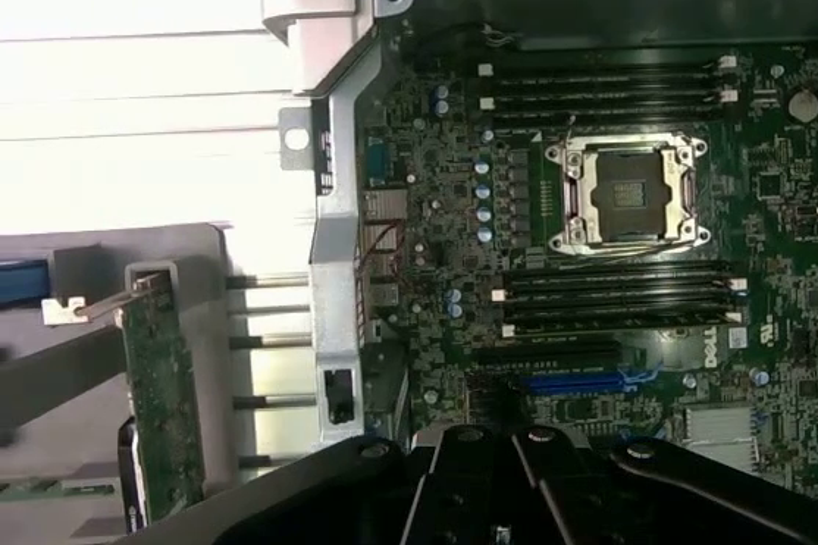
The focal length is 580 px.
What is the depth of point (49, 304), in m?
0.248
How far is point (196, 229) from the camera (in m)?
0.370
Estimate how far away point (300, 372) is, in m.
0.379
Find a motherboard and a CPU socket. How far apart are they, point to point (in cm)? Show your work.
Motherboard: pixel (602, 251), depth ~ 36.0 cm
CPU socket: pixel (627, 193), depth ~ 35.9 cm
Offset across the image ~ 4.0 cm
Depth offset = 36.0 - 35.9 = 0.1 cm
Straight-line distance = sqrt(offset across the image**2 + depth offset**2) = sqrt(4.0**2 + 0.1**2) = 4.0 cm
